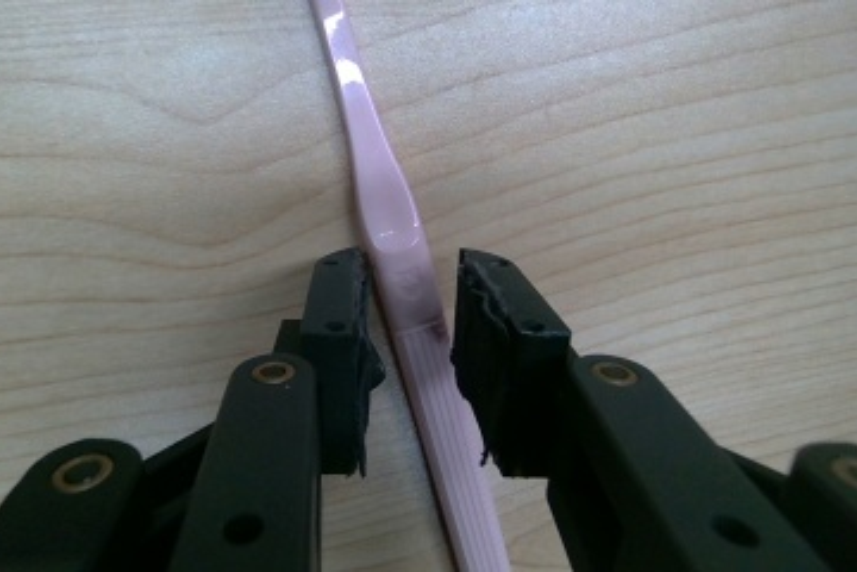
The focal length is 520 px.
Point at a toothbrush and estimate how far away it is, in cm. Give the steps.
Location: (396, 244)
Edges: (378, 294), (433, 278)
Size in the image = √((433 − 378)² + (294 − 278)²) = 57 px
Physical size ≈ 1.1 cm
Depth = focal length × physical size ÷ size in the image = 520 × 1.1 ÷ 57 = 10.0 cm
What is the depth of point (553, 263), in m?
0.118
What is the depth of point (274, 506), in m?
0.051
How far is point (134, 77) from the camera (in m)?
0.100
